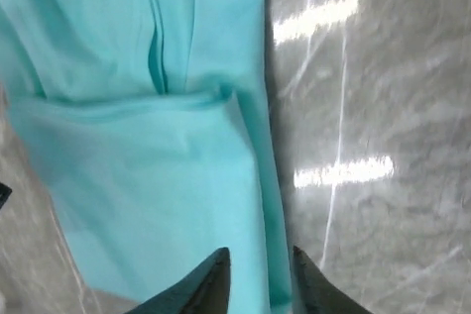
the teal fabric at (x=130, y=72) left-right relation to gripper = Left
the teal fabric at (x=130, y=72) along-axis offset from the gripper tips = 16 centimetres
